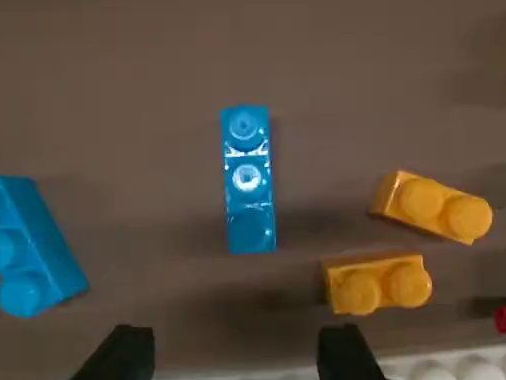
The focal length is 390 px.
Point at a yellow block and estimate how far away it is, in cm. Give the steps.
Pixel: (412, 199)
Opposite edges: (379, 188), (490, 225)
Span in pixels = sqrt((490 - 379)^2 + (225 - 188)^2) = 117 px
True span: about 7.3 cm
Distance = focal length * true span / span in pixels = 390 * 7.3 / 117 = 24.3 cm
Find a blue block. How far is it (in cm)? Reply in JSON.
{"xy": [21, 244], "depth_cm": 24.7}
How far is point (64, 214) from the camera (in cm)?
29.3
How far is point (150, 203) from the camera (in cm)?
29.2
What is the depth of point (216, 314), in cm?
29.2
